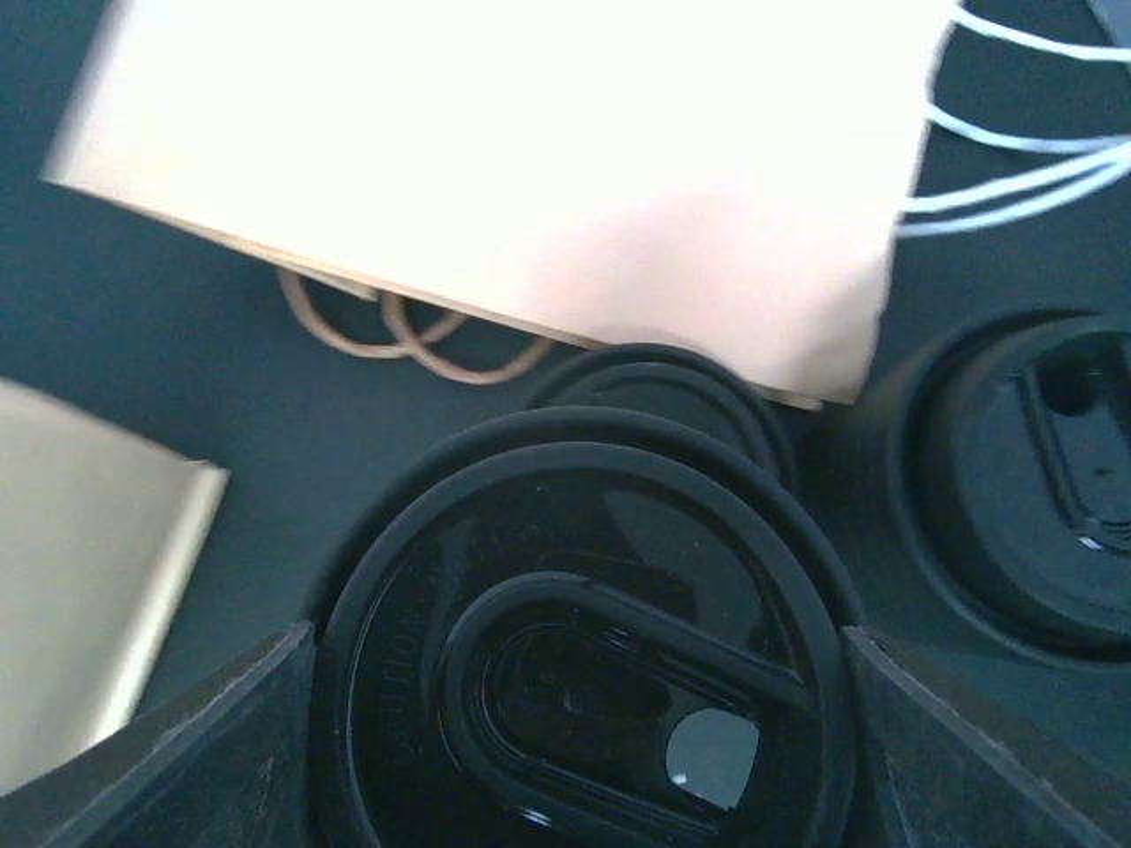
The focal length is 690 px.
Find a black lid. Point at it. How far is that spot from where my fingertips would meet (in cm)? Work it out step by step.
Where the fingertips would meet: at (578, 667), depth ~ 9.6 cm
Black lid: at (1022, 442), depth ~ 15.2 cm
Forward = object depth - fingertip depth = 15.2 - 9.6 = 5.6 cm
Right of the fingertips ~ 10.0 cm
Down from the fingertips ~ -3.0 cm
Total distance = sqrt(forward**2 + right**2 + down**2) = sqrt(5.6**2 + 10.0**2 + (-3.0)**2) = 11.8 cm
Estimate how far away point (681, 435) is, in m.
0.10
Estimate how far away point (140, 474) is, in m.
0.21
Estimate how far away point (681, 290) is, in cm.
22.0
